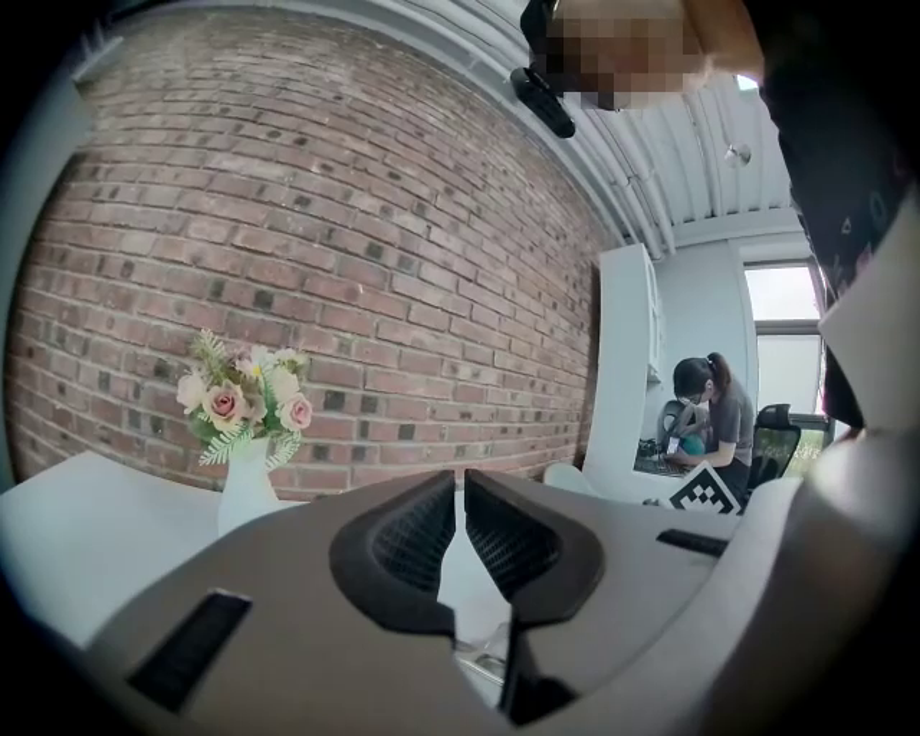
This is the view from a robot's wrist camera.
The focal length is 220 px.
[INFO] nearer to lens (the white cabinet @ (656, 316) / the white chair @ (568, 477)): white chair
